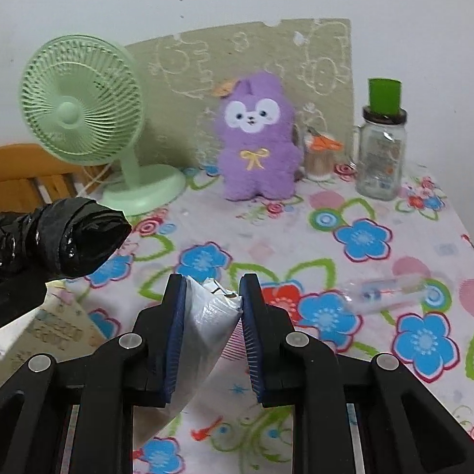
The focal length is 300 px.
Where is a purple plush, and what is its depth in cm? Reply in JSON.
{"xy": [255, 138], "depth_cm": 45.5}
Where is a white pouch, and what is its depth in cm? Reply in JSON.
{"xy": [207, 331], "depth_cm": 10.7}
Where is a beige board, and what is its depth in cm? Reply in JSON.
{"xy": [263, 56], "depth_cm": 48.5}
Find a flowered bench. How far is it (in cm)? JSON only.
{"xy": [419, 346], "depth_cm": 21.6}
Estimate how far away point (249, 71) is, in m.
0.509
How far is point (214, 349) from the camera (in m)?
0.108
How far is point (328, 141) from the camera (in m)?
0.448
